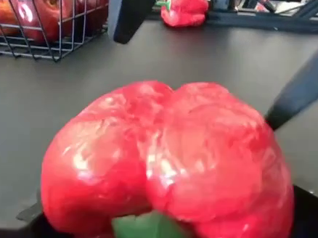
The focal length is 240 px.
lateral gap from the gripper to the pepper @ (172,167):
0.7cm to the left
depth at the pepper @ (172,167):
6.0cm
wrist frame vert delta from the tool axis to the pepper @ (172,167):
2.7cm up
